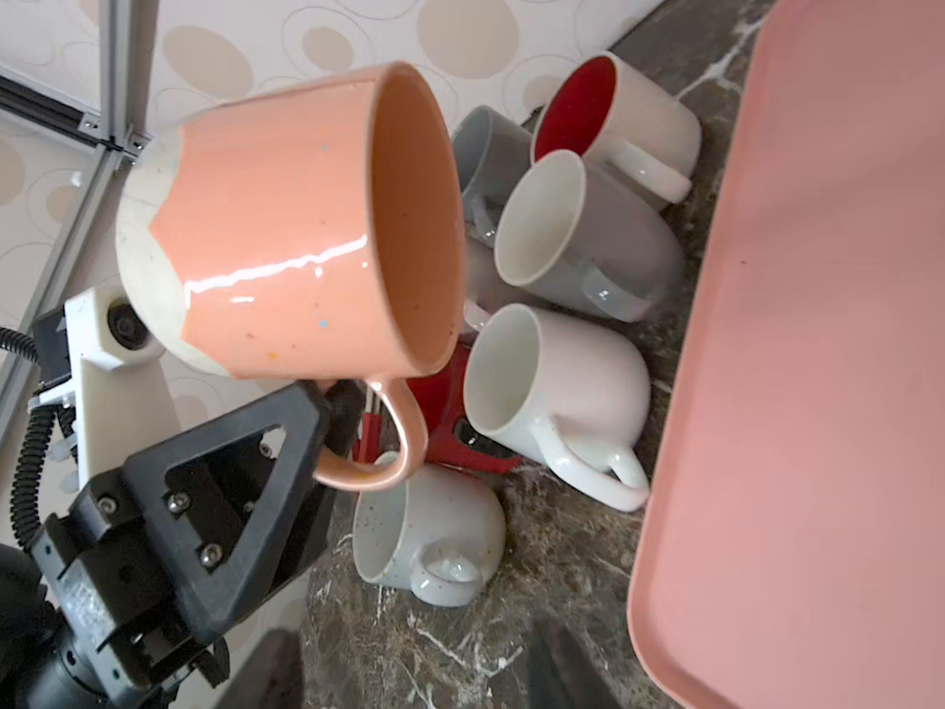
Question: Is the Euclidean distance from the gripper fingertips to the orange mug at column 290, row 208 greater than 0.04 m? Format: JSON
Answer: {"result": true}

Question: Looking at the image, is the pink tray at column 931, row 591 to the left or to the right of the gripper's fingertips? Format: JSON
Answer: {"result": "right"}

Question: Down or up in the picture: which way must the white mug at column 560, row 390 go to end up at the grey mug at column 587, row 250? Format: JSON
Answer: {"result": "up"}

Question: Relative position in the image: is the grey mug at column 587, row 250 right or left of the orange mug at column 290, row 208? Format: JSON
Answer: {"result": "right"}

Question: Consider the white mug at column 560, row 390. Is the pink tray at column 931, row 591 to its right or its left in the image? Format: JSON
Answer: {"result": "right"}

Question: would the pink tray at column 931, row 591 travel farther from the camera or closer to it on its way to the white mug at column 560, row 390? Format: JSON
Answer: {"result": "farther"}

